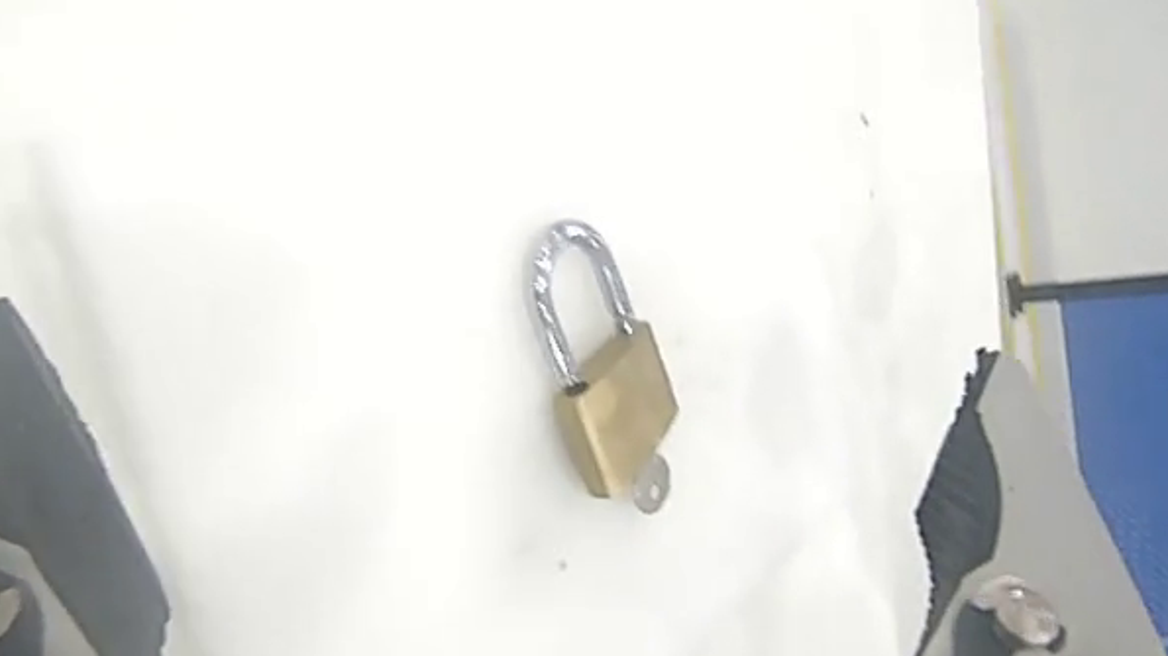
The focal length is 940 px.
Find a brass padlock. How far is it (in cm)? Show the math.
Pixel: (615, 403)
Edges: (569, 222), (642, 512)
Size in pixels = sqrt((642 - 569)^2 + (512 - 222)^2) = 299 px
Actual size ≈ 9.3 cm
Depth = focal length * actual size / size in pixels = 940 * 9.3 / 299 = 29.2 cm
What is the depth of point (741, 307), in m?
0.354
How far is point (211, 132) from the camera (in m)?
0.191
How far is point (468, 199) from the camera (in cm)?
24.5
